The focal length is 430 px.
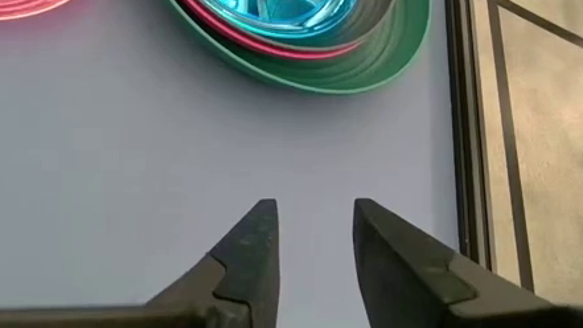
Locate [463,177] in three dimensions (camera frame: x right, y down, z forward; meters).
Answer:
(0.149, 0.012, 0.384)

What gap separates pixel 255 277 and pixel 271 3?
28.3 centimetres

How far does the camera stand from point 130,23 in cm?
28.3

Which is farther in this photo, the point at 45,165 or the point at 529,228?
the point at 529,228

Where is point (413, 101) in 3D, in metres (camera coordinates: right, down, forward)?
(0.108, -0.056, 0.391)

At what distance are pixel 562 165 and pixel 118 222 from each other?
6.700 ft

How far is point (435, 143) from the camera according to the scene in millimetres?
391

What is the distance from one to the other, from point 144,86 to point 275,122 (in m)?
0.095

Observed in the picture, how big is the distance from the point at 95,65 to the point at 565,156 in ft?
6.848

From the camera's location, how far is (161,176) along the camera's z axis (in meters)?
0.267

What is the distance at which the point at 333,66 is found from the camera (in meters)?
0.327

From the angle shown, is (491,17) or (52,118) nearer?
(52,118)

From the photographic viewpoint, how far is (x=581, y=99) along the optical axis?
2.091 metres

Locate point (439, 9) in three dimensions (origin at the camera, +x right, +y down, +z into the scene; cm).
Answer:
(14.7, -15.4, 43.5)

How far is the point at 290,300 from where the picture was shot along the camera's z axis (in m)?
0.286

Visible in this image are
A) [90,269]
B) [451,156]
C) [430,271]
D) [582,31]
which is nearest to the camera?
[430,271]

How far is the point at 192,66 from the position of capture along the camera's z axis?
29.6 centimetres

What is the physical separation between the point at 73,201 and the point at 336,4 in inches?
9.12

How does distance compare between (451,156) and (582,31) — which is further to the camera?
(582,31)

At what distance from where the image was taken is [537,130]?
6.099ft

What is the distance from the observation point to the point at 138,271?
0.247 m

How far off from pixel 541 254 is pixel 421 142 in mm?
1543

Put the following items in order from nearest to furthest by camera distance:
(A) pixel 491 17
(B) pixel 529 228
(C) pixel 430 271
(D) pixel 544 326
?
(D) pixel 544 326 < (C) pixel 430 271 < (B) pixel 529 228 < (A) pixel 491 17
